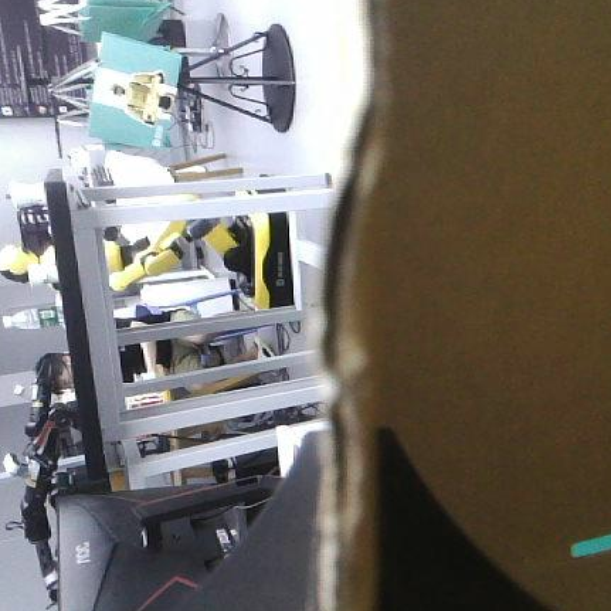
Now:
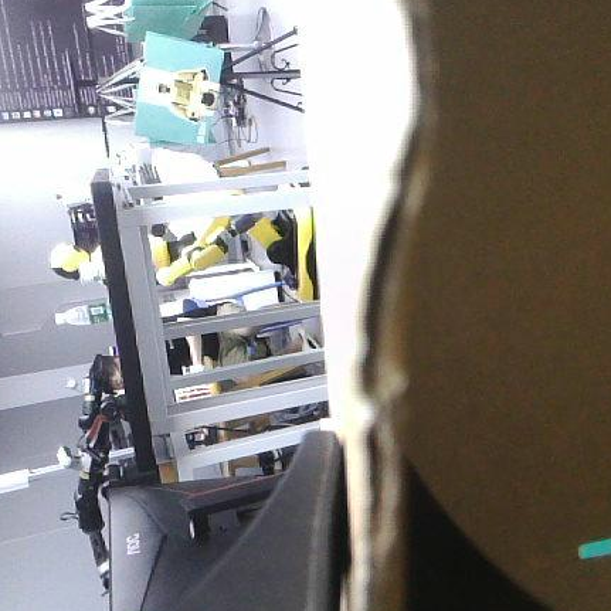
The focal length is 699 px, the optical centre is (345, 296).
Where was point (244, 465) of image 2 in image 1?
[195, 475]
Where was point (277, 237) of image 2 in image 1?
[233, 244]
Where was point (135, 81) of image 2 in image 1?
[89, 81]
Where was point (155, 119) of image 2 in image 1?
[110, 121]
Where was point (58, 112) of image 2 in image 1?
[7, 111]
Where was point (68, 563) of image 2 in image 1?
[12, 575]
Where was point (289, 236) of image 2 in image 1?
[246, 243]
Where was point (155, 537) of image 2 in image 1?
[105, 546]
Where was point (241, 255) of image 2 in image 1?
[196, 262]
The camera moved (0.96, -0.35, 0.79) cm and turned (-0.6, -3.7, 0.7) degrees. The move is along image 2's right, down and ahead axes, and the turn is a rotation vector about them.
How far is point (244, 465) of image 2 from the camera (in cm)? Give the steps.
Same point in image 1: (195, 475)
Lens distortion: small
Corrected for the turn = (195, 475) rotated by (0.6, 3.7, -0.7) degrees = (244, 467)
Shift in y = 467 - 465 = 2 px, too small to triangulate
Estimated depth ~ 295.9 cm
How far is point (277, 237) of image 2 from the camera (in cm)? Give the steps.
Same point in image 1: (233, 244)
Lens distortion: small
Corrected for the turn = (233, 244) rotated by (0.6, 3.7, -0.7) degrees = (278, 238)
Shift in x = 278 - 277 = 1 px, too small to triangulate
Estimated depth ~ 360.8 cm
